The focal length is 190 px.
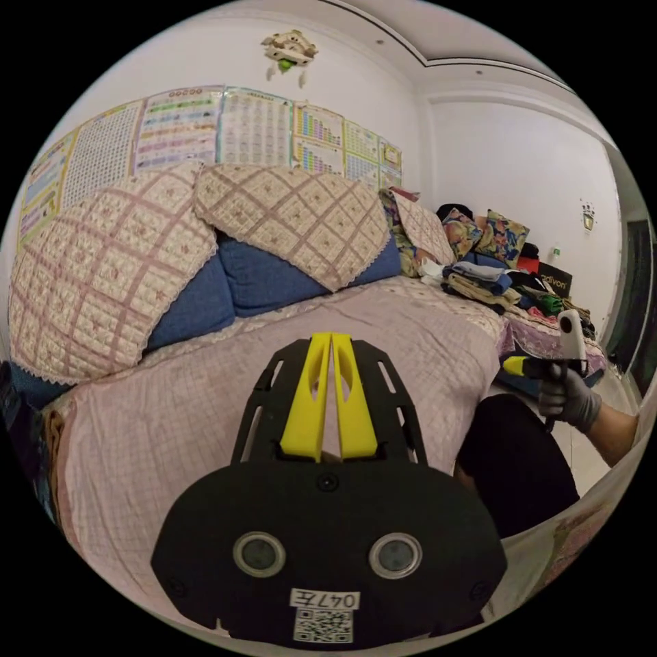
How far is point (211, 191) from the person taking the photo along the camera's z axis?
570 mm

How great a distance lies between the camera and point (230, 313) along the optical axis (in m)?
0.71

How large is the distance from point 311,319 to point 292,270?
23.6cm

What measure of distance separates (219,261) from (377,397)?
31.71 inches

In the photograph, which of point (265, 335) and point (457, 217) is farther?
point (457, 217)

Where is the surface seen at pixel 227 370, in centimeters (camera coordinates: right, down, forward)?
(-27.2, 9.8, 46.1)

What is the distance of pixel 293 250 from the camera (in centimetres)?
76.7

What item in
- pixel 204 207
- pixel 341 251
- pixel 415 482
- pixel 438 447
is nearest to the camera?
pixel 415 482

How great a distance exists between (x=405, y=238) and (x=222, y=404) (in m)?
1.63

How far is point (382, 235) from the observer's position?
1149mm

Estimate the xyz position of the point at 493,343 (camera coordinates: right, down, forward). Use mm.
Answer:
(723, 42, 665)

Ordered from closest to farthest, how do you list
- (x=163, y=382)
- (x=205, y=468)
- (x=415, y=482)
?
(x=415, y=482), (x=205, y=468), (x=163, y=382)

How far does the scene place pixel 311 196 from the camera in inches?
31.98

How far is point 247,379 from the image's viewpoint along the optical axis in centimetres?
43.7

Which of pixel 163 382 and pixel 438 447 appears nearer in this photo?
pixel 438 447

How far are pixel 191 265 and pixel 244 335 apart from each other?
317mm

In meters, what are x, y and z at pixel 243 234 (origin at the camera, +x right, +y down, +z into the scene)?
(-0.346, -0.398, 0.666)

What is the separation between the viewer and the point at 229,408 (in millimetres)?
355

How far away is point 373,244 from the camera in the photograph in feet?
3.50

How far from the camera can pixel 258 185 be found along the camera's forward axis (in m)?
0.66

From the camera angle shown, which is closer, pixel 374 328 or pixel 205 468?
pixel 205 468

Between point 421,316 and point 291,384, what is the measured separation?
0.80 metres

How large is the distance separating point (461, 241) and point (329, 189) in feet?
6.41
